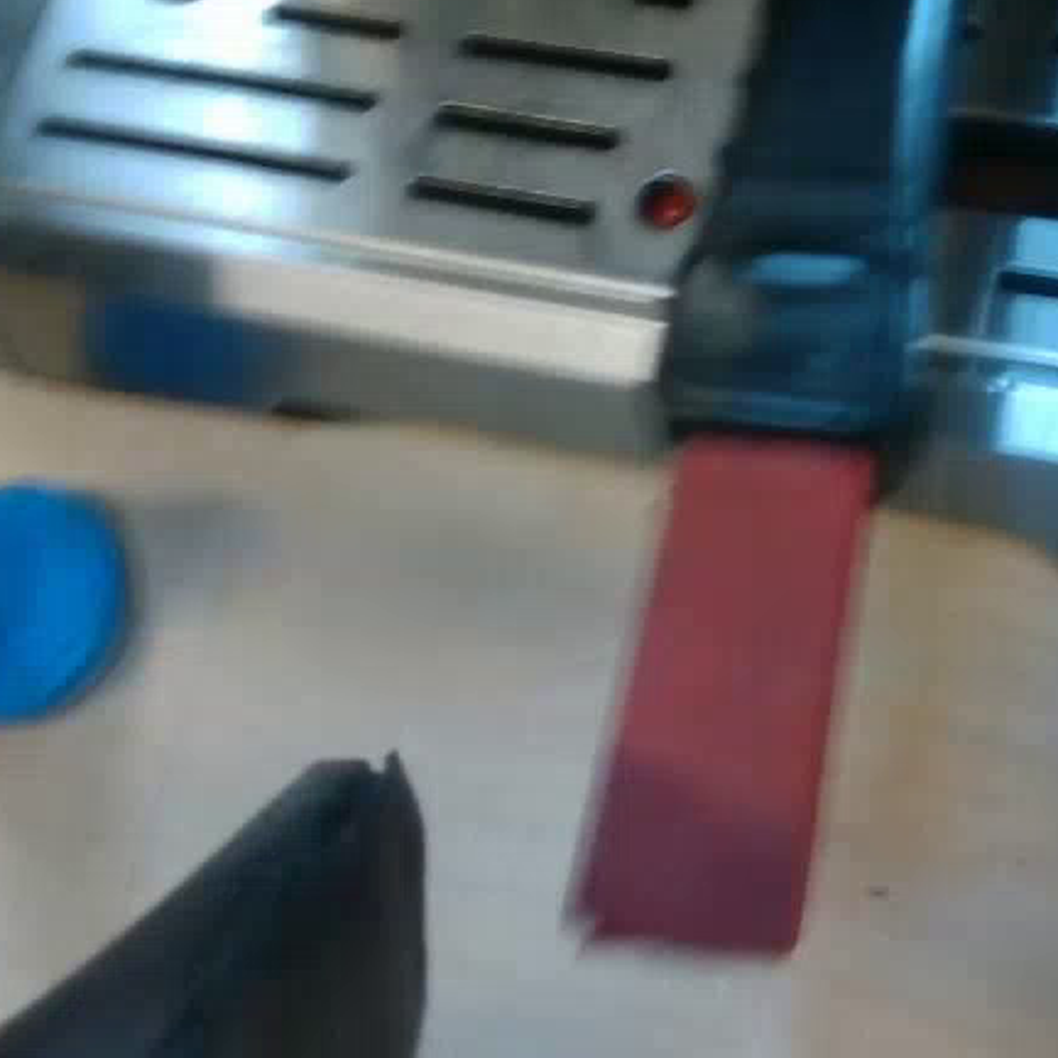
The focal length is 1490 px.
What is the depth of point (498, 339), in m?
0.27
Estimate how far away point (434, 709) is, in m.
0.30
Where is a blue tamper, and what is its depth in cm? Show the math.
Pixel: (15, 606)
Opposite edges: (31, 486), (31, 721)
Apparent size = 721 - 486 = 235 px
Physical size ≈ 4.9 cm
Distance from the camera = focal length * physical size / apparent size = 1490 * 4.9 / 235 = 31.1 cm
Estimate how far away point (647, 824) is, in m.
0.14
